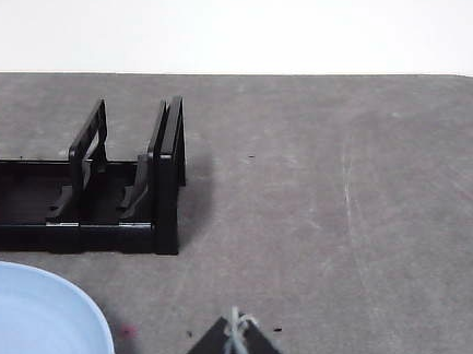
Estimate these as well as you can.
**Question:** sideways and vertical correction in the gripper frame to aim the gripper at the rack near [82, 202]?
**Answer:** Left: 0.118 metres / down: 0.042 metres.

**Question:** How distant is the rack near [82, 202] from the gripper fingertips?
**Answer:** Roughly 0.275 metres.

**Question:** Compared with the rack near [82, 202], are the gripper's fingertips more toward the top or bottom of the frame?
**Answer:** Bottom.

